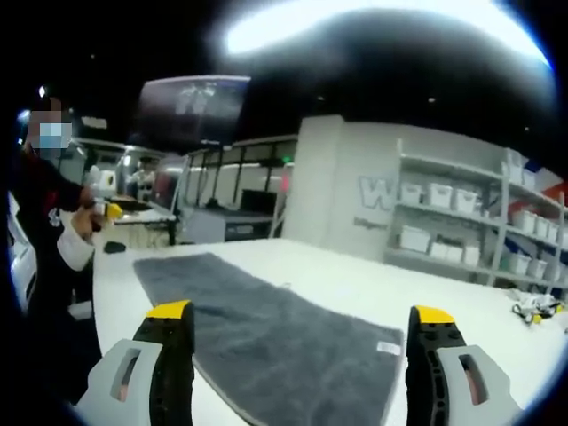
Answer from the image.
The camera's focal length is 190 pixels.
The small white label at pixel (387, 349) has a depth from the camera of 28 centimetres.
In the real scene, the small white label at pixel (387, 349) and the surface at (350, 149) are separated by 321 centimetres, point to point.
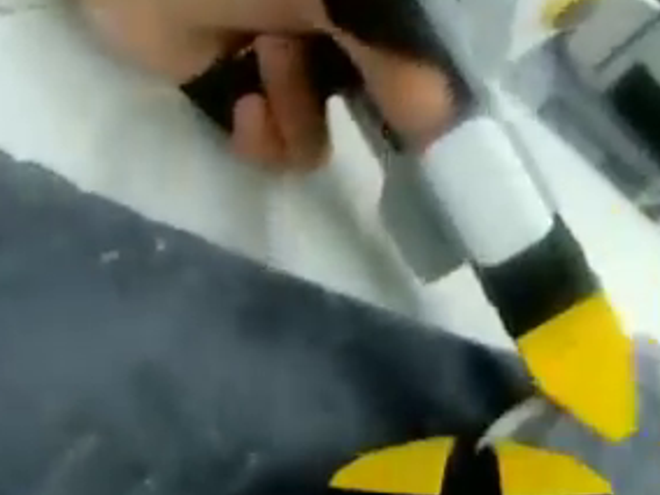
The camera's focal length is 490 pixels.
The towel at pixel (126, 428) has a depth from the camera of 9 centimetres.
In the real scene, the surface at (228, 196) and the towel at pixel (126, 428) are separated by 9 centimetres, point to point.
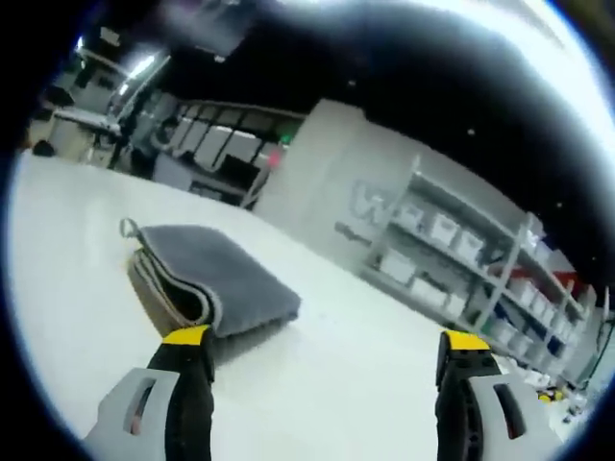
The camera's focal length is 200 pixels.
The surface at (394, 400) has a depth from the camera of 19 centimetres.
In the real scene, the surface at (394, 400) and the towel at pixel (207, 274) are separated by 27 centimetres, point to point.
